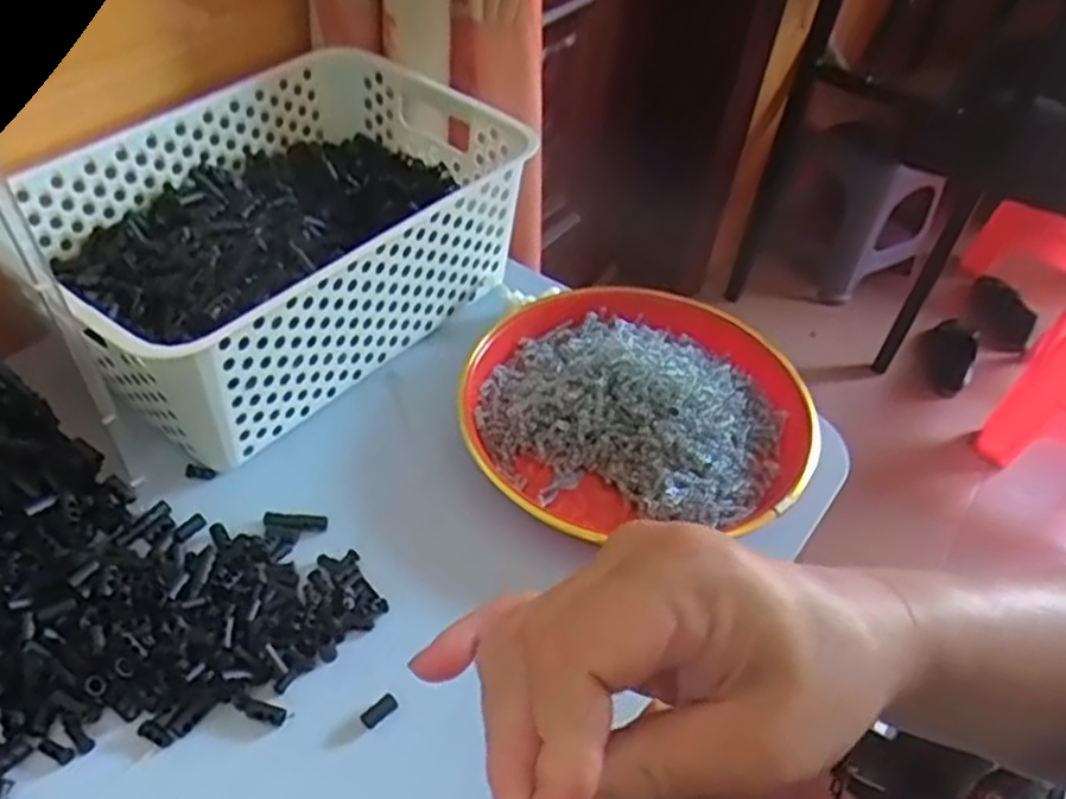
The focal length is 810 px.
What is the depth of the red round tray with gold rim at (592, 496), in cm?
51.8
